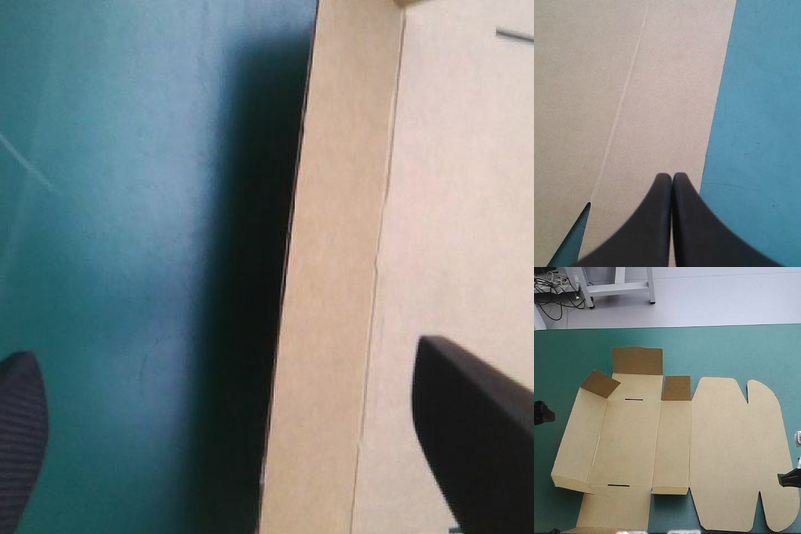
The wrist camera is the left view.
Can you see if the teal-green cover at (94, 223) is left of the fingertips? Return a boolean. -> True
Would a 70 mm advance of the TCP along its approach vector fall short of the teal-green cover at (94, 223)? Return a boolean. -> True
